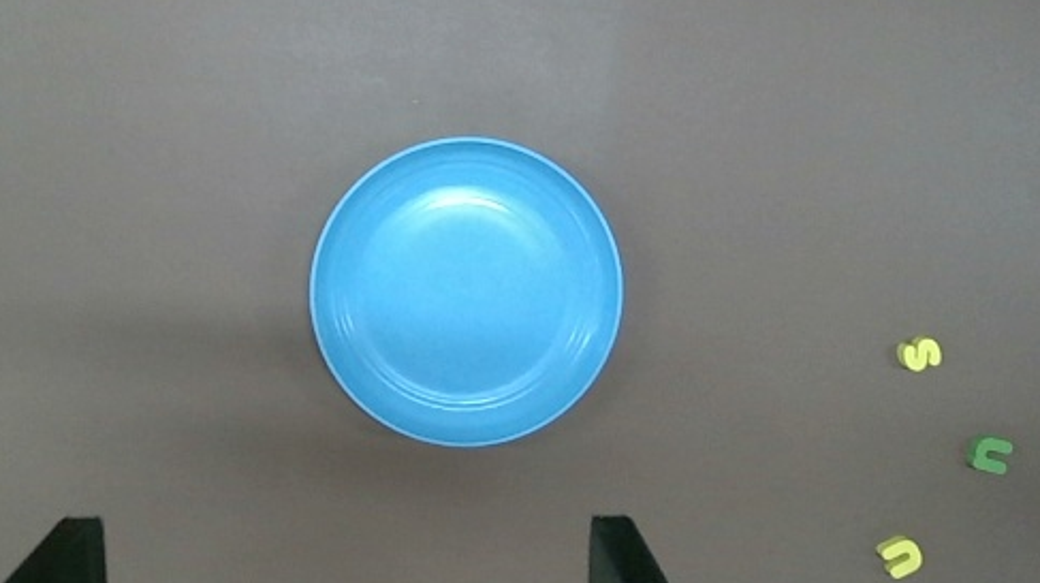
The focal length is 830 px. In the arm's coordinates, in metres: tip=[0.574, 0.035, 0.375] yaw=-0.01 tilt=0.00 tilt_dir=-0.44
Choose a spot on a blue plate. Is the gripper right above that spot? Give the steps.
Blue plate: pixel (464, 291)
Going straight down, the gripper lands at: (384, 265)
Gap right in the image ≈ 0.052 m
Gap up in the image ≈ -0.018 m
Image right, in the arm's axes = (cos(yaw), sin(yaw)) = (cos(-0.01), sin(-0.01)) = (1.000, -0.010)
Image up, in the arm's axes = (-sin(yaw), cos(yaw)) = (0.010, 1.000)
Move = gap right × image right + gap up × image up = 0.052 × (1.000, -0.010) + (-0.018) × (0.010, 1.000) = (0.052, -0.019) m
Goal = tip + move = (0.574, 0.035) + (0.052, -0.019) = (0.626, 0.016) m
Distance to move = √(0.052² + (-0.019)²) = 0.055 m
Lined up (within 0.02 m)? 0.055 ≥ 0.02, so no
